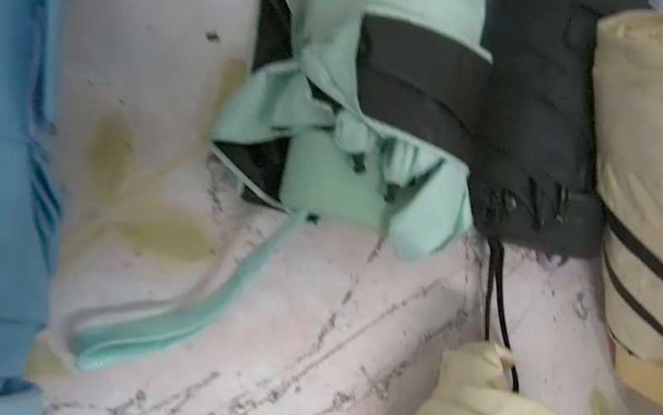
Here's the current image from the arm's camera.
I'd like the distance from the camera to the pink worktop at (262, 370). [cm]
About 19.9 centimetres.

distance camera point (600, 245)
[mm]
About 219 millimetres.

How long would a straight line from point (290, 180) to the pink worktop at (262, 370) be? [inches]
About 2.5 inches.

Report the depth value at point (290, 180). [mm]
About 185 millimetres.

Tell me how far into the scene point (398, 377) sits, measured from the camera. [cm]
About 21.6 centimetres.

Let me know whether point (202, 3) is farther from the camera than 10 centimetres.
Yes.

